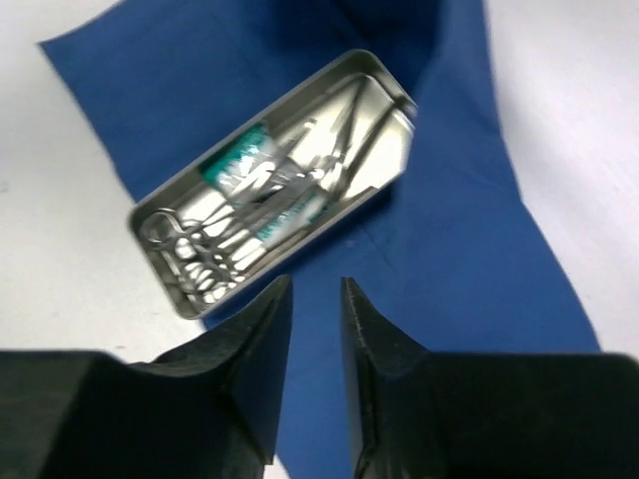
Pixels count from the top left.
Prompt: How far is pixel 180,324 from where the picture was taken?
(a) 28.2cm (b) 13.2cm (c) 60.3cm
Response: (a) 28.2cm

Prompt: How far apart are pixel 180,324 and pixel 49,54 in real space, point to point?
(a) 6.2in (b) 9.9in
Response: (b) 9.9in

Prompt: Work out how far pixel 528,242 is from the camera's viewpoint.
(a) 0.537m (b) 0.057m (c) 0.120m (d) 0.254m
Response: (d) 0.254m

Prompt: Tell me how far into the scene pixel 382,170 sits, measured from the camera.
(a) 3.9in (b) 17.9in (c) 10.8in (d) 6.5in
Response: (c) 10.8in

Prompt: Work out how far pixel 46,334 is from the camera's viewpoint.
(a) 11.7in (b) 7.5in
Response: (a) 11.7in

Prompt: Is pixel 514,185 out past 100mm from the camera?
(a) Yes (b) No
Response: (a) Yes

